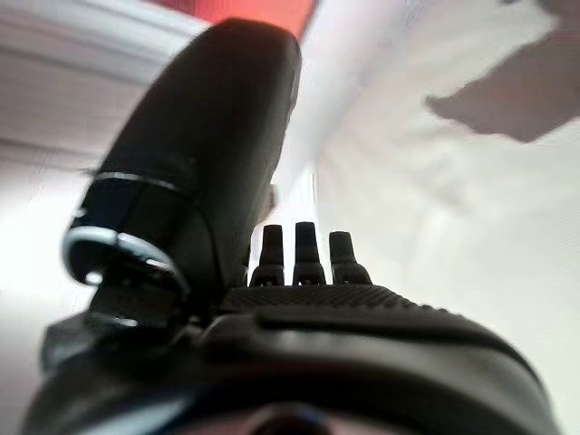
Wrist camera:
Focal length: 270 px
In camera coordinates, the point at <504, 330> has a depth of 26.2 centimeters.
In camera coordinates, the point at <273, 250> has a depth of 14.2 centimeters.
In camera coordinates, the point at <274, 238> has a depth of 15.1 centimeters.
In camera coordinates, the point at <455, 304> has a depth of 30.7 centimeters.
